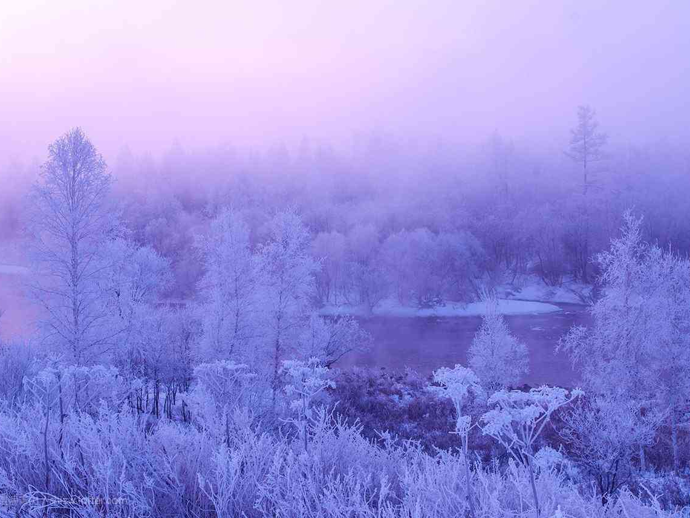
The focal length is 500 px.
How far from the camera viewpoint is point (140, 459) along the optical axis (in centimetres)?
462

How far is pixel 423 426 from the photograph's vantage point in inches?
726

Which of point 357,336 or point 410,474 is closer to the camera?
point 410,474

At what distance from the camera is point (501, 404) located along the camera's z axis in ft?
11.9

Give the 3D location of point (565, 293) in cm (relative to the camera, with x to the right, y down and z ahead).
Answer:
(2600, 410, 5815)

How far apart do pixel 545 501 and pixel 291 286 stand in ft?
51.9

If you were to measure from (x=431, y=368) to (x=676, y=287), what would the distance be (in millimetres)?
16140

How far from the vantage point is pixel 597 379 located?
1556 cm

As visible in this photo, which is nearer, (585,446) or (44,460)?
(44,460)

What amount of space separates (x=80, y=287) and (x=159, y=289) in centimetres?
2105

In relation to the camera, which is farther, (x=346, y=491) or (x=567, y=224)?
(x=567, y=224)

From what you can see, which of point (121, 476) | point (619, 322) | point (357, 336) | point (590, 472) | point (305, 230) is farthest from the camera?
point (357, 336)

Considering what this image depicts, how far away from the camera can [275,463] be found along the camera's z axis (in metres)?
3.75

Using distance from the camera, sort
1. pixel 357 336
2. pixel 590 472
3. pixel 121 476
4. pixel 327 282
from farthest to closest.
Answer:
pixel 327 282
pixel 357 336
pixel 590 472
pixel 121 476

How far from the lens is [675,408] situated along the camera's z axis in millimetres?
15720

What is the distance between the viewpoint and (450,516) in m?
3.62

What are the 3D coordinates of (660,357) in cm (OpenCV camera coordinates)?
(980, 308, 1527)

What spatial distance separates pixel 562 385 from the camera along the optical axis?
24855 mm

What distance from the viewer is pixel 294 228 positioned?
791 inches

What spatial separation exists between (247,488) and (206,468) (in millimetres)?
688

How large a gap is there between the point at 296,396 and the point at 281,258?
7357mm

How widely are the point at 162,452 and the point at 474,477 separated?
291cm

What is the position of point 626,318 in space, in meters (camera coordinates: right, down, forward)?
(8.72, 1.85, 15.25)
